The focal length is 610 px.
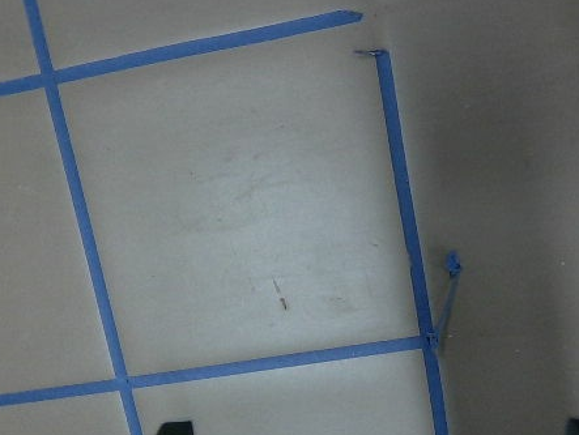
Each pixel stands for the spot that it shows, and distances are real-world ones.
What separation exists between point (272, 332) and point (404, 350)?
100mm

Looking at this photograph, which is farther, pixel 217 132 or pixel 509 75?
pixel 217 132

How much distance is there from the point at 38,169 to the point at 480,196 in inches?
12.87

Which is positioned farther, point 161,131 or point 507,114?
point 161,131

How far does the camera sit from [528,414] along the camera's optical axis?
17.33 inches

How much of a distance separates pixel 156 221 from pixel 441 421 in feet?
0.861

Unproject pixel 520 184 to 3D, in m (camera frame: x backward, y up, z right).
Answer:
(-0.413, 0.023, 0.162)

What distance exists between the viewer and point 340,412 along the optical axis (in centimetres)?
46.5

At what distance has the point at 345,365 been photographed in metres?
0.458

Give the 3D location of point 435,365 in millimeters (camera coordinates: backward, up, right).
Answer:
(-446, -110, 109)

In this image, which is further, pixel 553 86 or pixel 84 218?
pixel 84 218

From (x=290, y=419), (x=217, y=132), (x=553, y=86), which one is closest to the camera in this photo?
(x=553, y=86)

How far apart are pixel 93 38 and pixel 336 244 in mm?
229

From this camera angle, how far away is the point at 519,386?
438 mm

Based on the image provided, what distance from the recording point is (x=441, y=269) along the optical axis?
433 millimetres

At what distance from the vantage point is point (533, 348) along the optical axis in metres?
0.431

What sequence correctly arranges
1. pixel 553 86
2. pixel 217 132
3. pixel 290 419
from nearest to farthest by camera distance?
pixel 553 86, pixel 217 132, pixel 290 419

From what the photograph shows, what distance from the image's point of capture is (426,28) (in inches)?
16.01

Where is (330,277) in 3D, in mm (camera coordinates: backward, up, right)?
(-448, -45, 30)

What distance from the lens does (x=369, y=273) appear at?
443 mm

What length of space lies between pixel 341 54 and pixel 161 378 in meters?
0.283

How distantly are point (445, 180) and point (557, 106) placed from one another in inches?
3.57

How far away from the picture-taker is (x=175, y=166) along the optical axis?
1.487 ft
